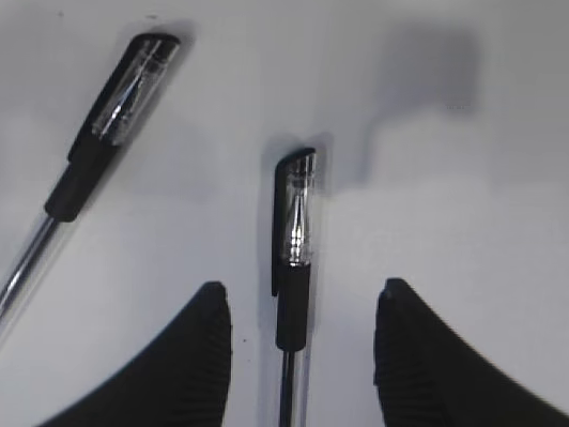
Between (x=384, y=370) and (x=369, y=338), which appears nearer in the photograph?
(x=384, y=370)

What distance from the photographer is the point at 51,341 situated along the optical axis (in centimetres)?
19.0

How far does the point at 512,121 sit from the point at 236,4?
9.1 cm

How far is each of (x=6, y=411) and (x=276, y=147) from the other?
0.138 meters

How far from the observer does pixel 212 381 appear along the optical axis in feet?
0.321

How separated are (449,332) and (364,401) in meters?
0.107

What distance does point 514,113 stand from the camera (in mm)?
158

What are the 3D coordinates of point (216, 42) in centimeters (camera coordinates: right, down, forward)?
(-2.1, -5.2, 15.8)

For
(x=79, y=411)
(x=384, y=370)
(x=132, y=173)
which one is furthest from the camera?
(x=132, y=173)

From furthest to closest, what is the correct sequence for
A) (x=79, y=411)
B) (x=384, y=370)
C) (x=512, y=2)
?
(x=512, y=2) > (x=384, y=370) > (x=79, y=411)

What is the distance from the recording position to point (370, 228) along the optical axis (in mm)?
172

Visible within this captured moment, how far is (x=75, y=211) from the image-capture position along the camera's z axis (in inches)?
6.65

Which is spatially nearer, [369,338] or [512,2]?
[512,2]

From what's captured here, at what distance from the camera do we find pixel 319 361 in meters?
0.187

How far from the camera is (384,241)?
173 mm

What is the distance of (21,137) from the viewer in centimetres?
17.0

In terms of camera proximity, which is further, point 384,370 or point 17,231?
point 17,231

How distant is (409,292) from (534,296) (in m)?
0.087

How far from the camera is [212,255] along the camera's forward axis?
178 mm

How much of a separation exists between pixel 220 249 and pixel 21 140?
0.071 m

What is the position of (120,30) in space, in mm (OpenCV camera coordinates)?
(-49, -55, 159)

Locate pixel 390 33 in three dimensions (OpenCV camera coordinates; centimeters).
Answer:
(3.2, -5.4, 15.4)

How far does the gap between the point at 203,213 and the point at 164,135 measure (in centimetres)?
2.8
